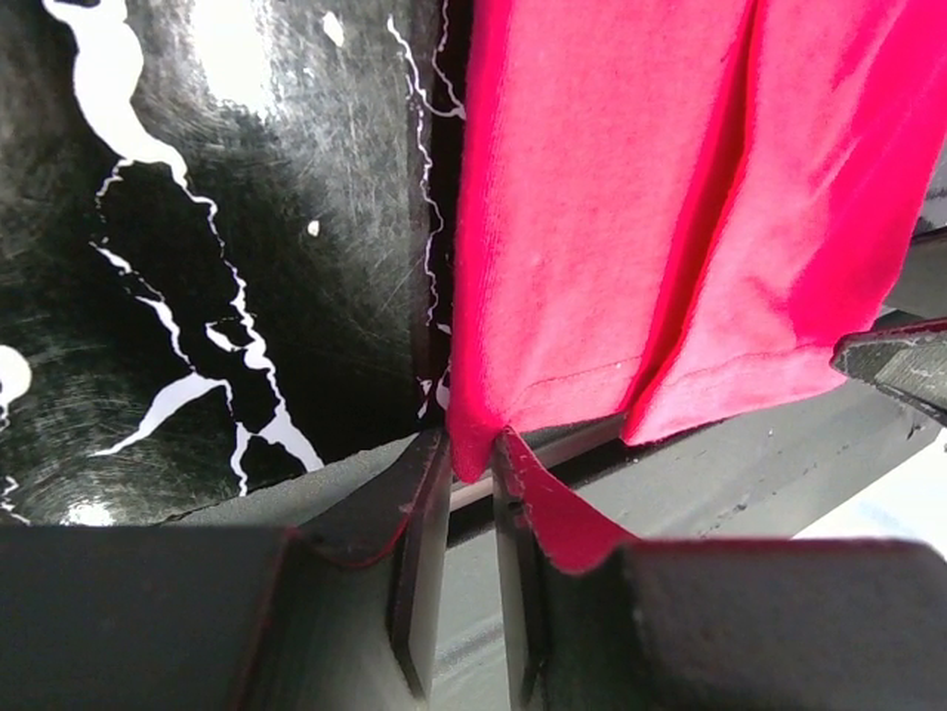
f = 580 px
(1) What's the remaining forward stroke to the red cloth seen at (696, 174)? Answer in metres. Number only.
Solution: 0.036
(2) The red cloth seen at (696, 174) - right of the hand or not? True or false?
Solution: True
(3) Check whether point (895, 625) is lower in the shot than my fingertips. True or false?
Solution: True
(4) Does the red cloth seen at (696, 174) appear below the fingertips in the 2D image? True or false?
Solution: False
